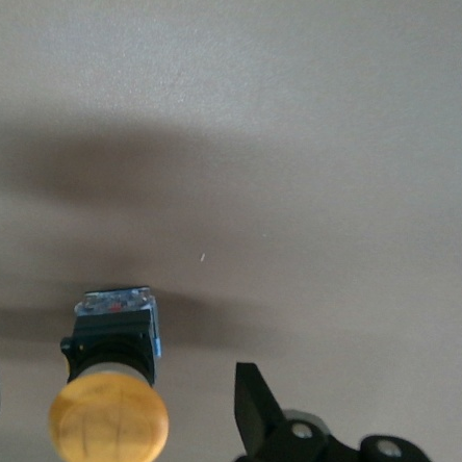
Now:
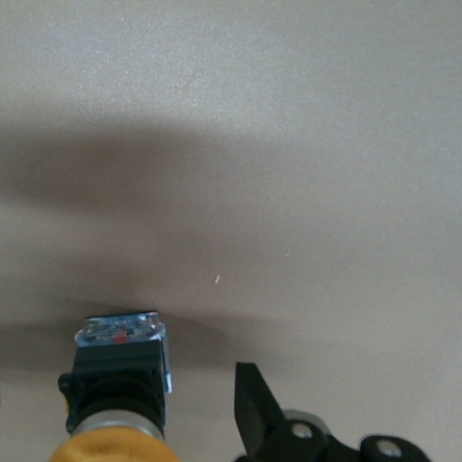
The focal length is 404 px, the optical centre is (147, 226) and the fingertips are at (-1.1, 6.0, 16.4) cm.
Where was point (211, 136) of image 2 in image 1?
[195, 128]
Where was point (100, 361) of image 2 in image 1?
[97, 327]
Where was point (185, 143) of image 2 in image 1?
[172, 134]
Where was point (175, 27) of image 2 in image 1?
[162, 31]
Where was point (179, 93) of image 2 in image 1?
[166, 89]
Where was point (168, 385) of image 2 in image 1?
[157, 349]
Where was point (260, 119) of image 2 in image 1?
[239, 112]
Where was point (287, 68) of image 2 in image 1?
[263, 67]
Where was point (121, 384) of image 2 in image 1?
[114, 344]
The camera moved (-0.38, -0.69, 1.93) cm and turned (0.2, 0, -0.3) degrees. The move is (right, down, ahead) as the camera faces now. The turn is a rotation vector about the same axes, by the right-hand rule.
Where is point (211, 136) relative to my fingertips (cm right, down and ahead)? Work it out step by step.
Same point in image 1: (195, 128)
Lens distortion: small
Corrected for the turn = (195, 128) rotated by (-0.2, 0, 0.3) degrees = (195, 130)
Disparity in x = 195 - 211 = -16 px
Pixels from centre = 195 - 147 = 48 px
Depth = (focal length · move right - pixels from centre · move ahead) / disparity = (404 · (-0.38) - 48 · 1.93) / (-16) = (-153.52 - 92.64) / (-16) = -246.16 / (-16) = 15.4 cm
Right of the camera = (x - centre x) · depth / focal length = (211 - 147) · 15.4 / 404 = 2.4 cm
Down from the camera = (y - centre y) · depth / focal length = (136 - 226) · 15.4 / 404 = -3.4 cm
From the fingertips = (right, down, depth) - fingertips = (2.4, -3.4, 15.4) - (-1.1, 6.0, 16.4) = (3.5, -9.4, -1.0) cm
Would closing now pinch that exact spot? no
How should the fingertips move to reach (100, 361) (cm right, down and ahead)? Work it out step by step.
Same point in image 1: (97, 327)
Lens distortion: small
Corrected for the turn = (97, 327) rotated by (-0.2, 0, 0.3) degrees = (96, 328)
Disparity in y = 328 - 361 = -33 px
Pixels from centre = 328 - 226 = 102 px
Depth = (focal length · move down - pixels from centre · move ahead) / disparity = (404 · (-0.69) - 102 · 1.93) / (-33) = (-278.76 - 196.86) / (-33) = -475.62 / (-33) = 14.4 cm
Right of the camera = (x - centre x) · depth / focal length = (100 - 147) · 14.4 / 404 = -1.7 cm
Down from the camera = (y - centre y) · depth / focal length = (361 - 226) · 14.4 / 404 = 4.8 cm
From the fingertips = (right, down, depth) - fingertips = (-1.7, 4.8, 14.4) - (-1.1, 6.0, 16.4) = (-0.6, -1.2, -2.0) cm
Would closing now pinch that exact spot? maybe
